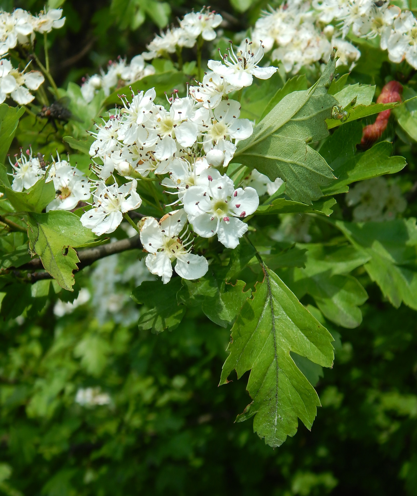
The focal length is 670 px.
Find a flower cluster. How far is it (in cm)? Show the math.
Location: (181, 165)
Edge pixels: (146, 262), (231, 48)
Apparent size = √((231 - 146)² + (262 - 48)²) = 230 px
Actual size ≈ 5.1 cm
Depth = focal length · actual size / apparent size = 670 · 5.1 / 230 = 14.9 cm
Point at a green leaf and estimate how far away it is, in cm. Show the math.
Location: (274, 360)
Edge pixels: (269, 269), (281, 443)
Apparent size = √((281 - 269)² + (443 - 269)²) = 174 px
Actual size ≈ 3.9 cm
Depth = focal length · actual size / apparent size = 670 · 3.9 / 174 = 15.0 cm
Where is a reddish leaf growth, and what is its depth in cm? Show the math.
Location: (382, 116)
Edge pixels: (366, 146), (397, 81)
Apparent size = √((397 - 366)² + (146 - 81)²) = 72 px
Actual size ≈ 1.8 cm
Depth = focal length · actual size / apparent size = 670 · 1.8 / 72 = 16.8 cm
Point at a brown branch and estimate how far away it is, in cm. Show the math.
Location: (82, 257)
Edge pixels: (16, 274), (140, 240)
Apparent size = √((140 - 16)² + (274 - 240)²) = 129 px
Actual size ≈ 3.2 cm
Depth = focal length · actual size / apparent size = 670 · 3.2 / 129 = 16.6 cm
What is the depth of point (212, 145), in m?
0.149
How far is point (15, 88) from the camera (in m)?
0.183
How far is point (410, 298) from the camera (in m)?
0.181
